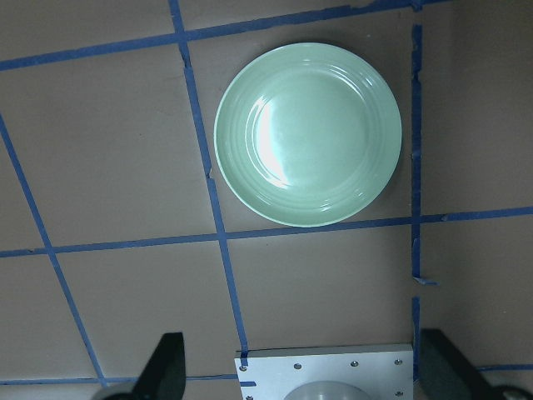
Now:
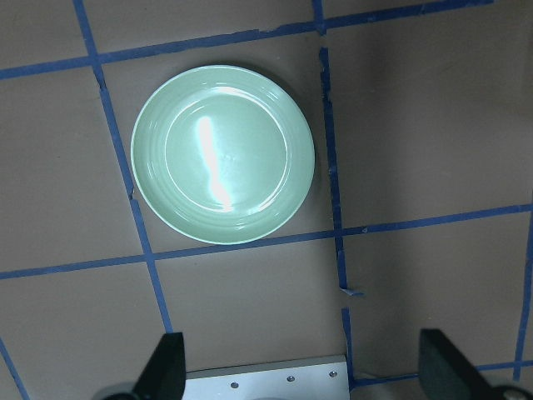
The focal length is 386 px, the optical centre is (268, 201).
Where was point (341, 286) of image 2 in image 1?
[413, 274]
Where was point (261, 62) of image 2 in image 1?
[350, 40]
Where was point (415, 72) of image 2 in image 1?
[516, 52]
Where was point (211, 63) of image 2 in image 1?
[300, 41]
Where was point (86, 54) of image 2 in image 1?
[172, 31]
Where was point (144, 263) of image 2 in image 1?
[216, 242]
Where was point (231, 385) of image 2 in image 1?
[295, 366]
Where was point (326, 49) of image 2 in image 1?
[419, 26]
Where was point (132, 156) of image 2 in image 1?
[215, 135]
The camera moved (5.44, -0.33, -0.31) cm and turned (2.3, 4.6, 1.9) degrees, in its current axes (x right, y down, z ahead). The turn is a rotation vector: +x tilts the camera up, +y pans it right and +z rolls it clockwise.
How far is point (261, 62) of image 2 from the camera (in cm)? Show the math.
Match in image 1: (350, 40)
Lens distortion: small
With the camera's turn undone = (350, 40) rotated by (-2.3, -4.6, -1.9) degrees = (312, 58)
Parallax in x = 312 - 261 = 51 px
Pixels from centre = 312 - 268 = 44 px
Depth = (focal length * move right - pixels from centre * move ahead) / parallax = (386 * 5.44 - 44 * (-0.31)) / 51 = (2099.84 - (-13.64)) / 51 = 2113.48 / 51 = 41.4 cm
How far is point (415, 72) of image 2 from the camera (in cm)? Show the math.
Match in image 1: (516, 52)
Lens distortion: small
With the camera's turn undone = (516, 52) rotated by (-2.3, -4.6, -1.9) degrees = (467, 69)
Parallax in x = 467 - 415 = 52 px
Pixels from centre = 467 - 268 = 199 px
Depth = (focal length * move right - pixels from centre * move ahead) / parallax = (386 * 5.44 - 199 * (-0.31)) / 52 = (2099.84 - (-61.69)) / 52 = 2161.53 / 52 = 41.6 cm
